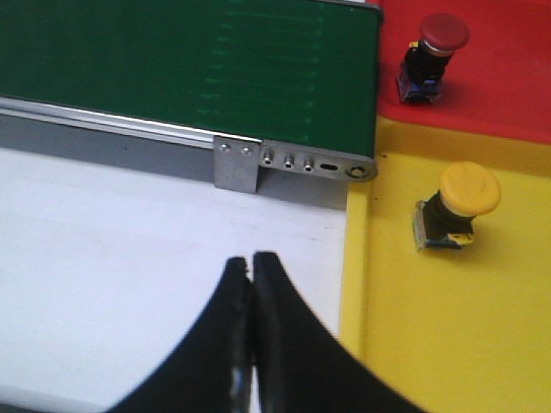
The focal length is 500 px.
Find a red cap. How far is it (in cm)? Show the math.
Location: (445, 32)
Endpoints: (420, 32), (469, 32)
Size in pixels = 469 - 420 = 49 px
Real size ~ 3.7 cm
Depth = focal length * real size / size in pixels = 500 * 3.7 / 49 = 37.8 cm
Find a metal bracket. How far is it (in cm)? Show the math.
Location: (235, 153)
Endpoints: (214, 162), (258, 166)
Size in pixels = sqrt((258 - 214)**2 + (166 - 162)**2) = 44 px
Real size ~ 3.3 cm
Depth = focal length * real size / size in pixels = 500 * 3.3 / 44 = 37.5 cm
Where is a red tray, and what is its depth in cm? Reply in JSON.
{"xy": [510, 80], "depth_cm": 47.1}
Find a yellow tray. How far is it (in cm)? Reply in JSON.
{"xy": [468, 329], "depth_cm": 34.4}
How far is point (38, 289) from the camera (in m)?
0.350
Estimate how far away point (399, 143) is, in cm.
41.6
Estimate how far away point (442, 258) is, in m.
0.372
